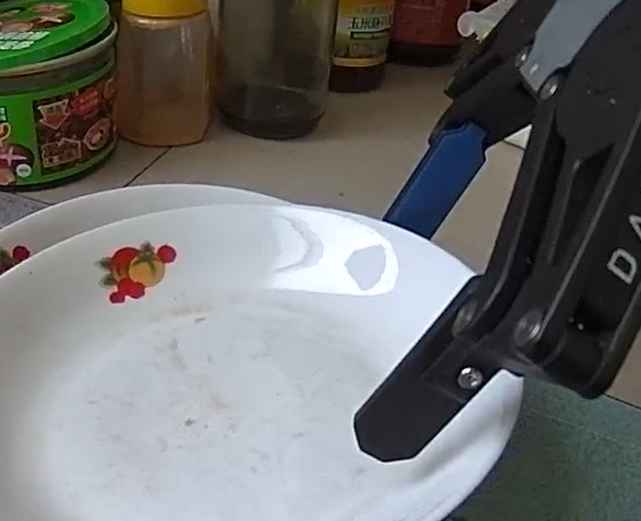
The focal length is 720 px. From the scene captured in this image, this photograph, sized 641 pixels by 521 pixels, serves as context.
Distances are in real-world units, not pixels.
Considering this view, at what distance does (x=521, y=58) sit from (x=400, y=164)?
0.221 meters

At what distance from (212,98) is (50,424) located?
264 millimetres

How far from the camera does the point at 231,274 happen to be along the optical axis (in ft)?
0.823

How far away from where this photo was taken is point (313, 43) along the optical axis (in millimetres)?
404

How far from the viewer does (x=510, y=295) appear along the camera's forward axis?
0.140 meters

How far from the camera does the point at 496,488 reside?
9.67 inches

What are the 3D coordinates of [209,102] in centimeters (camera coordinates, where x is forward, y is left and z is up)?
(41.9, 6.3, 9.4)

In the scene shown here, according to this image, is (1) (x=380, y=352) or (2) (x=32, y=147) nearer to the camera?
(1) (x=380, y=352)

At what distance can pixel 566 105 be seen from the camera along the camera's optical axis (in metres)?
0.152

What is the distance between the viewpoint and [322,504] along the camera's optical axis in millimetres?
179

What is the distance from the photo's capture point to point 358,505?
176 millimetres

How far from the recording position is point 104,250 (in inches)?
9.72

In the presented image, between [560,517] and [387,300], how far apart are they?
10.2 cm

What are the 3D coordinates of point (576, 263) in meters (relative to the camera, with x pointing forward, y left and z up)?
(0.117, -0.043, 0.000)

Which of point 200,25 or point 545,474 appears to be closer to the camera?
point 545,474

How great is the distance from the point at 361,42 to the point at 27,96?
235mm

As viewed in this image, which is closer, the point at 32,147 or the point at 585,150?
the point at 585,150

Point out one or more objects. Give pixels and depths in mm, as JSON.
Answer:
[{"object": "yellow-capped jar", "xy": [165, 53], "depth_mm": 382}, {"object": "green-lidded jar", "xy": [17, 98], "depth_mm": 327}]
